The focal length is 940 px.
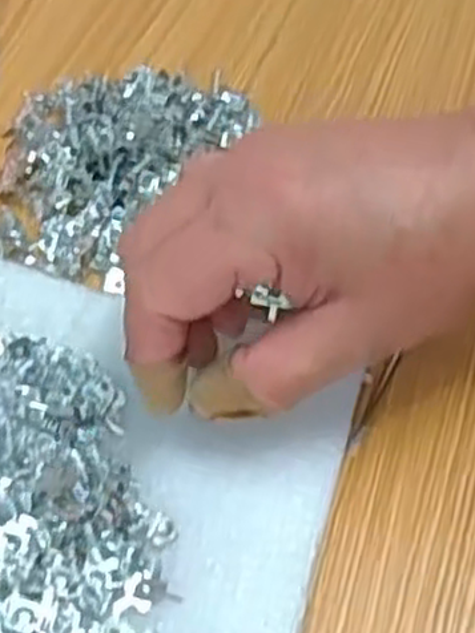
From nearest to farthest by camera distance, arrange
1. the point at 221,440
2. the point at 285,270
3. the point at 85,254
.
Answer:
the point at 285,270, the point at 221,440, the point at 85,254

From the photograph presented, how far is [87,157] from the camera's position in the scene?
1.313ft

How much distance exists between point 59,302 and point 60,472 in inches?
3.14

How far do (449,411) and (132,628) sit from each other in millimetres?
136

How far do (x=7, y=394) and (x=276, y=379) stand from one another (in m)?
0.10

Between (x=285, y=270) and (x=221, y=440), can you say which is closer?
(x=285, y=270)

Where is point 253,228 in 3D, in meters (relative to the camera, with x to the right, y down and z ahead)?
(0.004, -0.025, 0.261)

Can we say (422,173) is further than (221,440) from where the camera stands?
No

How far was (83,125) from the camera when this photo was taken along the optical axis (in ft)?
1.35

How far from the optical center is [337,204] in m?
0.26

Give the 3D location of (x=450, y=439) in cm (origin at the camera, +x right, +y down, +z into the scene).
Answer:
(7.2, 4.2, 33.3)

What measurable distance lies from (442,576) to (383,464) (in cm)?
4.2

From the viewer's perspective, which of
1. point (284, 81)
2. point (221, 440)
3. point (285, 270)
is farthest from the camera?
point (284, 81)

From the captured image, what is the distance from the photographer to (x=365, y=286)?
0.27m

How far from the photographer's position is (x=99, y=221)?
382mm

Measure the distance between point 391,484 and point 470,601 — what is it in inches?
1.72

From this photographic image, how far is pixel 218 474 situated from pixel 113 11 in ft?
0.99

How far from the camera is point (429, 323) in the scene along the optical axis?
0.27 meters

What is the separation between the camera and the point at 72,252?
0.38m

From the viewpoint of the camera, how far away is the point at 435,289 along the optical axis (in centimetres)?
26.7

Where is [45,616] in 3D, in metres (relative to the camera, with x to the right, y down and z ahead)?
(-0.057, 0.089, 0.275)

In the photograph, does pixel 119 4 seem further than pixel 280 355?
Yes

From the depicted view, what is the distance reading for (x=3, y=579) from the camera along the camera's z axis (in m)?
0.28
